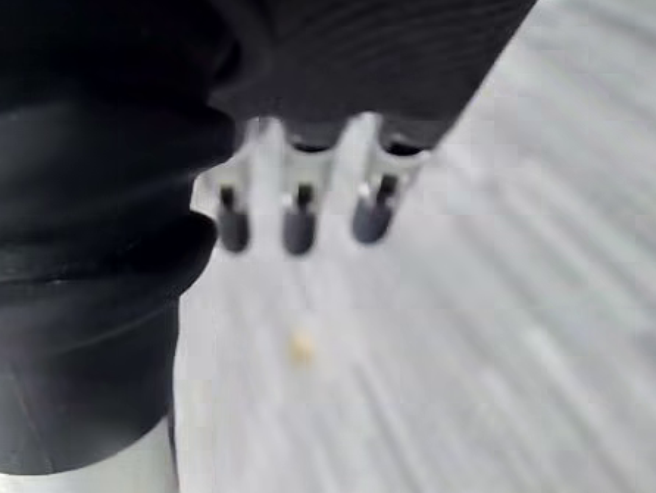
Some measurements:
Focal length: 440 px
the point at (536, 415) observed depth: 745 millimeters.
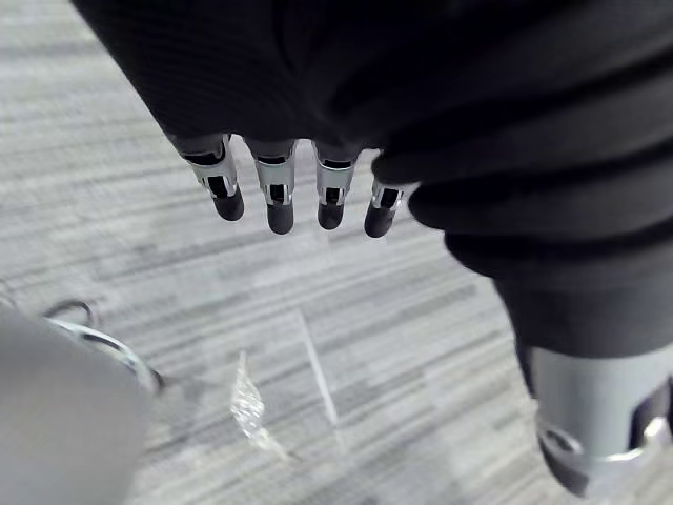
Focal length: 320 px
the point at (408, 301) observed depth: 752 millimeters.
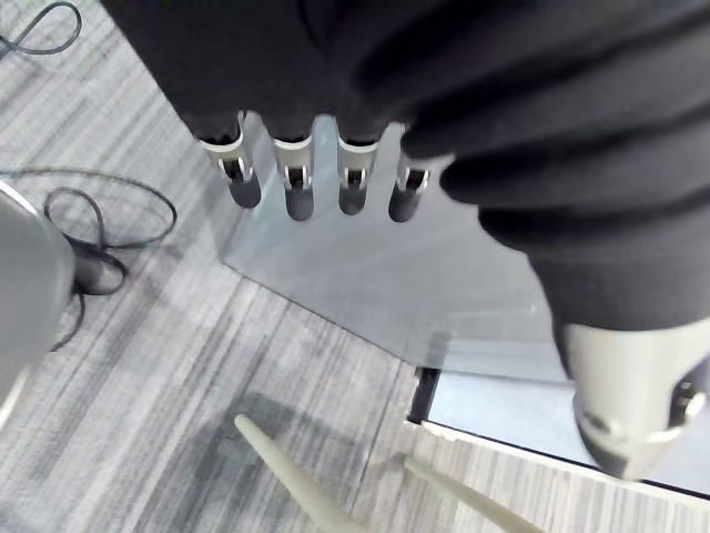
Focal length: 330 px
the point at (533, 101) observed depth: 64 millimeters.
